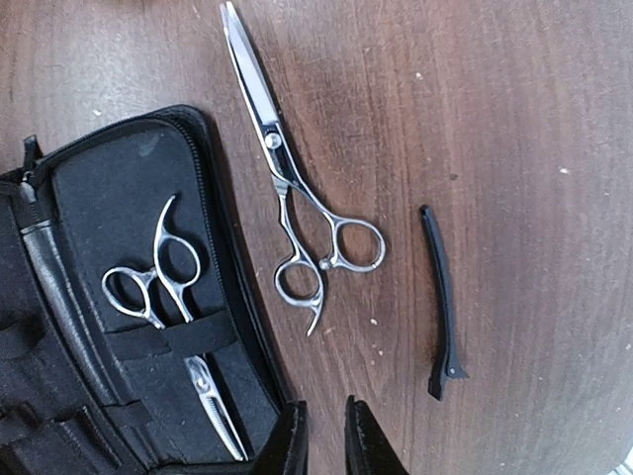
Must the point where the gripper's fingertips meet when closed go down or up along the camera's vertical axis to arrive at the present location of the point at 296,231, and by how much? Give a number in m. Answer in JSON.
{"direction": "up", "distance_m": 0.057}

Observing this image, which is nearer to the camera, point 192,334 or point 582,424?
point 192,334

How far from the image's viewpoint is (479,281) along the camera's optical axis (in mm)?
179

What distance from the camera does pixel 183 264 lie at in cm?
15.0

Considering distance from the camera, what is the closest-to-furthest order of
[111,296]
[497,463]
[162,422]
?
[111,296] < [162,422] < [497,463]

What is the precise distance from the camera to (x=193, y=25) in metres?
0.131

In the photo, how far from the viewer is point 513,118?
0.159 meters

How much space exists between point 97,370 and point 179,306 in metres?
0.077

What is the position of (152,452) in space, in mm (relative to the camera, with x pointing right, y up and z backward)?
(-114, -147, -175)

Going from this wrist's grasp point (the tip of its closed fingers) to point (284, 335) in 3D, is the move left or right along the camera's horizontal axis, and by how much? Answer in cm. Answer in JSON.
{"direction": "left", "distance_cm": 2.1}

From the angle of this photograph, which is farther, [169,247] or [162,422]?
[162,422]

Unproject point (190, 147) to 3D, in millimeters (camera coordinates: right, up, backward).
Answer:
(-54, 36, -129)

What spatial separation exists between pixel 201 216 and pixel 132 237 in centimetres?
3.8

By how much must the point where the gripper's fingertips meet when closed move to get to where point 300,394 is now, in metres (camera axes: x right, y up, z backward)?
(-0.014, -0.039, -0.092)

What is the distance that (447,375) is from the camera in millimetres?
175

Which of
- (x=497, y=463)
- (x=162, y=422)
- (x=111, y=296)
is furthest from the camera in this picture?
(x=497, y=463)

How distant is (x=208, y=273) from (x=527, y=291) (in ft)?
0.625

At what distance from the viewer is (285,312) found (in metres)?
0.170

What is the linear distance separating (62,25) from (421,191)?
0.712 ft

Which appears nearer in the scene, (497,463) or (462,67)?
(462,67)

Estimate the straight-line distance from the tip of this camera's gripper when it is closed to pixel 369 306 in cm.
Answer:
8.7

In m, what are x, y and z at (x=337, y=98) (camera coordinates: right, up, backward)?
(0.008, 0.064, -0.148)

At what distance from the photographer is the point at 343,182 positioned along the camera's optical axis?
158mm

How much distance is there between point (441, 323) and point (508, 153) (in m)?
0.103

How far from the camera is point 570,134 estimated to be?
16.5 centimetres

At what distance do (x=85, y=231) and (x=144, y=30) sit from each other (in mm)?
105

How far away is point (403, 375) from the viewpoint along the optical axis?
0.619ft
